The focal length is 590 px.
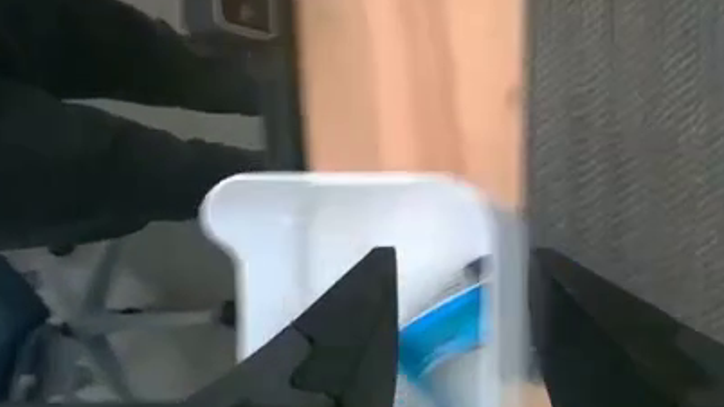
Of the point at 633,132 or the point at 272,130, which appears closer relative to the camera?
the point at 633,132

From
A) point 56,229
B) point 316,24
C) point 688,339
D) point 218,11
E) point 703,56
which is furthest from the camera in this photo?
point 56,229

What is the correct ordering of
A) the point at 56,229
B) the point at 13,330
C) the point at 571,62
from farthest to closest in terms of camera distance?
1. the point at 13,330
2. the point at 56,229
3. the point at 571,62

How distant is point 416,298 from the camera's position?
30.5 cm

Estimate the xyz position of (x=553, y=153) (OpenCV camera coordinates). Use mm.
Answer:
(93, -24, 277)

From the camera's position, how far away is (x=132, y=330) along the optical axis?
1490mm

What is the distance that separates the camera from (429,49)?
1.007ft

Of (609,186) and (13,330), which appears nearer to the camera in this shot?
(609,186)

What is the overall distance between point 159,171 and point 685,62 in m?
0.63

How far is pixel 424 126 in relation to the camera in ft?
1.02

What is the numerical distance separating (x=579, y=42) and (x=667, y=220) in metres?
0.09

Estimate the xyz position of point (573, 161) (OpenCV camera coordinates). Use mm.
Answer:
(101, -20, 272)

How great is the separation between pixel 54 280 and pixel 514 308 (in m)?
1.59

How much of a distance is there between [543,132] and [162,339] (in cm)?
141.4

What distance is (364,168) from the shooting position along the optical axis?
0.33 metres

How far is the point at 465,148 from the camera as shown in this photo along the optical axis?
0.30 metres

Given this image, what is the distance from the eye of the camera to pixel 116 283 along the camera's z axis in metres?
1.58

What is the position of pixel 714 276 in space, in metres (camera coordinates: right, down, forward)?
(0.154, 0.032, 0.245)

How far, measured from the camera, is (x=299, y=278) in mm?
322

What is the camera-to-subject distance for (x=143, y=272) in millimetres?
1531

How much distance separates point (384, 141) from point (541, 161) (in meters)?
0.09

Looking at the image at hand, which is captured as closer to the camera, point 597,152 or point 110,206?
point 597,152

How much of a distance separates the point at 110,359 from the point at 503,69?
1.49m
